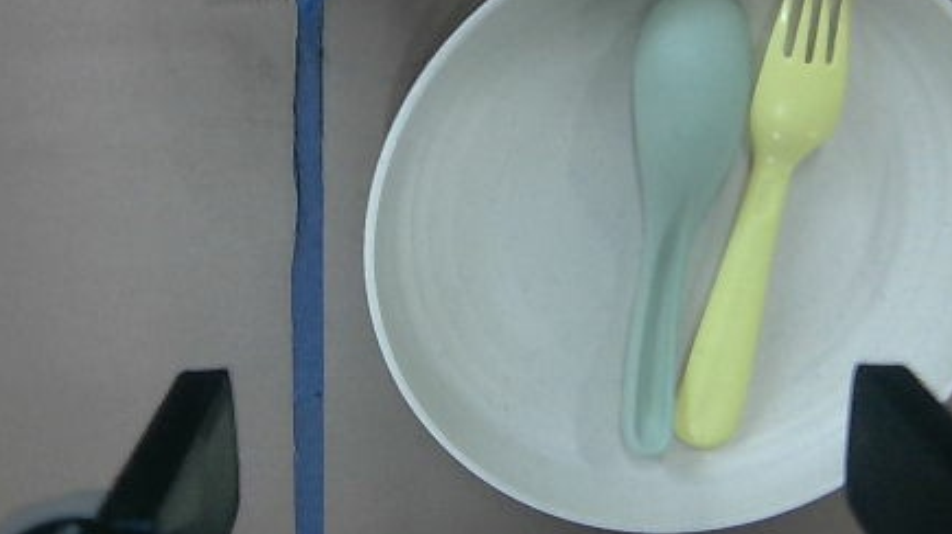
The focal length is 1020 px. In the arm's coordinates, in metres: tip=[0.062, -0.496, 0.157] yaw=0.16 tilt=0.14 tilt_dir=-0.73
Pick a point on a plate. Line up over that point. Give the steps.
Plate: at (504, 215)
Where the gripper would land: (468, 111)
Offset right in the image ~ 0.010 m
Offset up in the image ~ -0.036 m
Image right, in the arm's axes = (cos(yaw), sin(yaw)) = (cos(0.16), sin(0.16)) = (0.987, 0.159)
Image up, in the arm's axes = (-sin(yaw), cos(yaw)) = (-0.159, 0.987)
Move = offset right * image right + offset up * image up = 0.010 * (0.987, 0.159) + (-0.036) * (-0.159, 0.987) = (0.016, -0.034) m
Goal = tip + move = (0.062, -0.496) + (0.016, -0.034) = (0.078, -0.530) m
Distance to move = sqrt(0.016**2 + (-0.034)**2) = 0.038 m
Lined up to begin with (within 0.02 m)? 0.038 >= 0.02, so no
